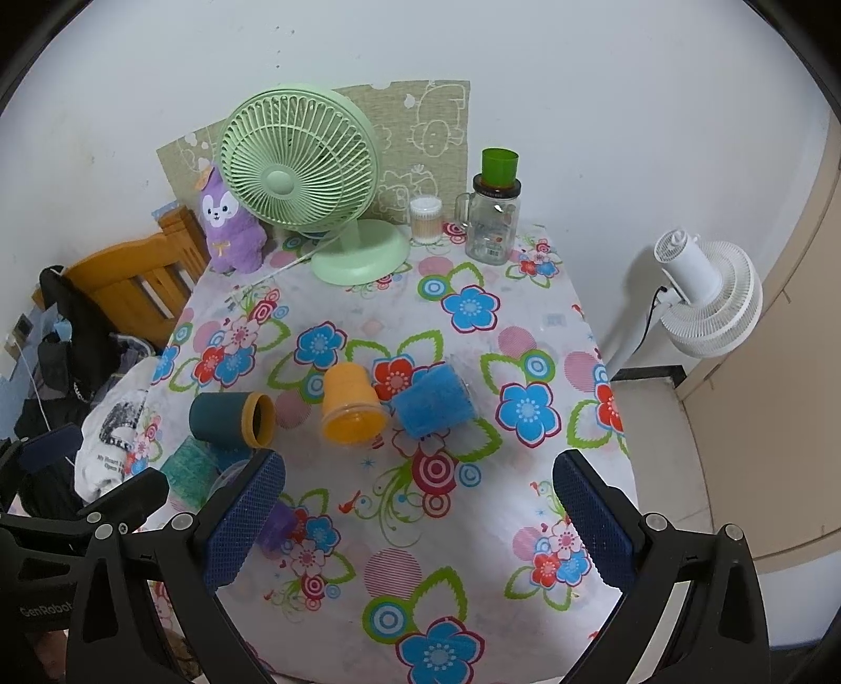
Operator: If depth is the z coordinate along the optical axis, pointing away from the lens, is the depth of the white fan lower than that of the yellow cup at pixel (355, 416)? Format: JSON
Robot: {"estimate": "no"}
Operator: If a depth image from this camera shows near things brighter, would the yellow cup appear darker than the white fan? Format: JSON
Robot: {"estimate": "no"}
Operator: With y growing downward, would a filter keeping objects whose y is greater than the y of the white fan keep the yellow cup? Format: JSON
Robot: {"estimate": "yes"}
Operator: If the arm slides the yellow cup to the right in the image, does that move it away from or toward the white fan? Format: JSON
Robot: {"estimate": "toward"}
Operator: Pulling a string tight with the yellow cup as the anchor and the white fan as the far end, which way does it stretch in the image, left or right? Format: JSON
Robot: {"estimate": "right"}
